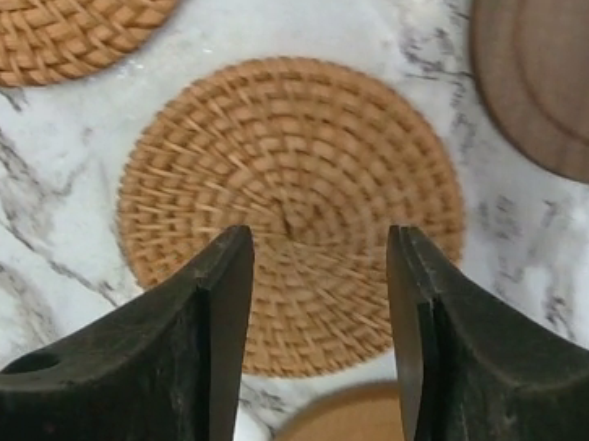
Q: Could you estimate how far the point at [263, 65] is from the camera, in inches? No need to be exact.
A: It's 7 inches away.
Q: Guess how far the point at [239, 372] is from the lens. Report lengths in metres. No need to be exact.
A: I'd say 0.13 metres.
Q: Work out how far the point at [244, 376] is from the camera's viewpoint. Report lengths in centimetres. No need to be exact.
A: Looks like 21 centimetres.
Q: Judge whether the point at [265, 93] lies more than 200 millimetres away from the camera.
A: No.
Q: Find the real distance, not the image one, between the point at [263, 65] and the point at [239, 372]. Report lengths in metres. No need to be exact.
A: Looks like 0.08 metres.
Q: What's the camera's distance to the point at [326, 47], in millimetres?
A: That's 166 millimetres.
